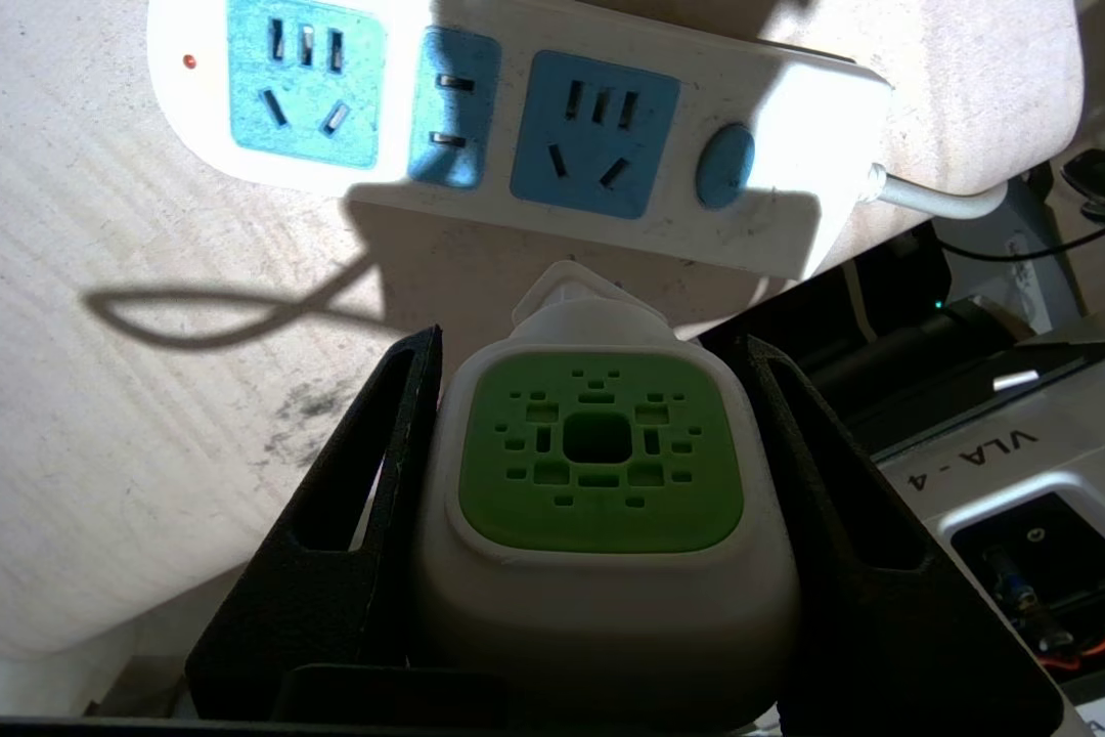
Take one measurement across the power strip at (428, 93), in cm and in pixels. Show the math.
True size ~ 17.8 cm
Opposite edges: (149, 43), (867, 173)
Apparent size = sqrt((867 - 149)**2 + (173 - 43)**2) = 730 px
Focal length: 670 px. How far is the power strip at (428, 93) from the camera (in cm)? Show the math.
Distance = focal length * true size / apparent size = 670 * 17.8 / 730 = 16.3 cm
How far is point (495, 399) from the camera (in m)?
0.09
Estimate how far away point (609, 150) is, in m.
0.17
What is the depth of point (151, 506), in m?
0.27
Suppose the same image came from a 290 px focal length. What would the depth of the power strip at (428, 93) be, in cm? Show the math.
Distance = focal length * true size / apparent size = 290 * 17.8 / 730 = 7.1 cm
